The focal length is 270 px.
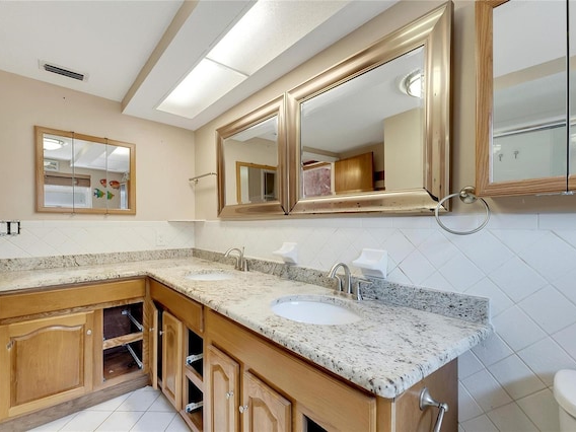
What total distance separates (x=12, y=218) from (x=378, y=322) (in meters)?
2.44

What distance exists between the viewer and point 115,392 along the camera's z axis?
1888mm

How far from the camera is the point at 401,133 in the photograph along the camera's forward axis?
1.12m

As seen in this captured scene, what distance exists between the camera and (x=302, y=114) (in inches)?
61.2

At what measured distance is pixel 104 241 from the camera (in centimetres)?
228

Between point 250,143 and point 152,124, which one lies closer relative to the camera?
point 250,143

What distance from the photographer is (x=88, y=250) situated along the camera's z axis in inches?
87.0

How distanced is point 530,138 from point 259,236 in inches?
59.3

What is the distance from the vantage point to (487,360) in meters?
0.87

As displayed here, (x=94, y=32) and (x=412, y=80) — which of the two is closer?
(x=412, y=80)

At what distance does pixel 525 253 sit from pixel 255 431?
1097 mm

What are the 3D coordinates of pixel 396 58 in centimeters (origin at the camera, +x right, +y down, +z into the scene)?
(45, -65, 112)

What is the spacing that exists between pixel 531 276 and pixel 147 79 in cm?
221

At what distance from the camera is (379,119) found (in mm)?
1191

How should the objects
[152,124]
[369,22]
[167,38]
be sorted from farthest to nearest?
1. [152,124]
2. [167,38]
3. [369,22]

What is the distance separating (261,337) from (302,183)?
88 cm

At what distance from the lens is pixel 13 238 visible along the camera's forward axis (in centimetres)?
195

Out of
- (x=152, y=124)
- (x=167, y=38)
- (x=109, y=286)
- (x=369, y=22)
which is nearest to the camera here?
(x=369, y=22)

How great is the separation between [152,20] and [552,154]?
1.82 metres

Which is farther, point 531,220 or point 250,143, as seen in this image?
point 250,143

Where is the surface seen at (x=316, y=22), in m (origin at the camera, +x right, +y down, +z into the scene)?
(0.14, -0.90, 1.28)

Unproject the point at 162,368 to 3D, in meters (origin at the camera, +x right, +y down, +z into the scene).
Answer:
(-0.81, 1.00, 1.82)

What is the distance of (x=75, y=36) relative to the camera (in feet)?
5.16
